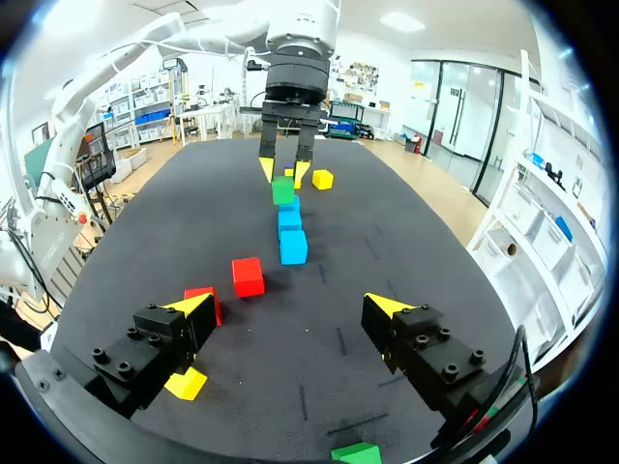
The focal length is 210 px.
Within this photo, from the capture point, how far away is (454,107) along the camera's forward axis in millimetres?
2608

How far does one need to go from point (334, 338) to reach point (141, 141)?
5148mm

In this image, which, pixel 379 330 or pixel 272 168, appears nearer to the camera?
pixel 379 330

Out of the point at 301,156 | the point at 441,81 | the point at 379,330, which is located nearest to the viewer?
the point at 379,330

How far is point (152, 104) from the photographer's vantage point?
2.863 m

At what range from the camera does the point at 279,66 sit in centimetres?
17.0

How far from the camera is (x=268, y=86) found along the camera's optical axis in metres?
0.179

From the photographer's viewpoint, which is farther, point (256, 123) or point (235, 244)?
point (256, 123)

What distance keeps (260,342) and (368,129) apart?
4560 mm

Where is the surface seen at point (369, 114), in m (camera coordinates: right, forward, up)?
(1.663, 3.947, 2.522)

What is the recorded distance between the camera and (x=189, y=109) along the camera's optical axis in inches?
74.81

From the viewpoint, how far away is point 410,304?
207mm

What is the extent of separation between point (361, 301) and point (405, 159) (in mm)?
3697

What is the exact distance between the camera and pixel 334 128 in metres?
3.682

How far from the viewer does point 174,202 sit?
0.346 m

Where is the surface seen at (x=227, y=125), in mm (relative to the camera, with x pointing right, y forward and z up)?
(-1094, 2848, 1596)

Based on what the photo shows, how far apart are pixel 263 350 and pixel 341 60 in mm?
4766

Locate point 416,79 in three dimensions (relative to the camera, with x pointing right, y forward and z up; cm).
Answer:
(278.1, 322.8, 339.2)

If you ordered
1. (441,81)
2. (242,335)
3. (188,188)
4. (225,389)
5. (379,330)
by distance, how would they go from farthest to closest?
(441,81), (188,188), (242,335), (225,389), (379,330)

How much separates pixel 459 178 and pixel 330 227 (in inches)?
159.47

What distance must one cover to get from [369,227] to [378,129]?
15.104ft

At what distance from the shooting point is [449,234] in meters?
0.323

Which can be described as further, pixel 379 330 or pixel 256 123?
pixel 256 123
